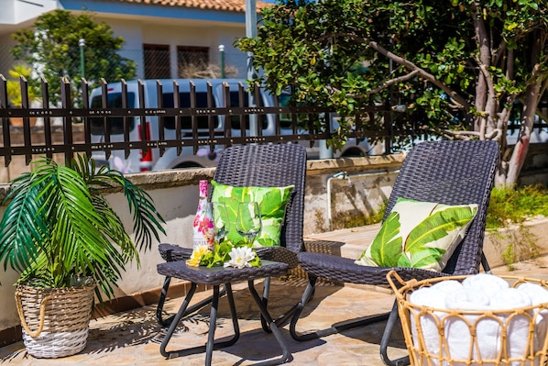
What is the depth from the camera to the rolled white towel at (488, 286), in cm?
248.6
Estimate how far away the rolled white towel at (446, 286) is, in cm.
252.9
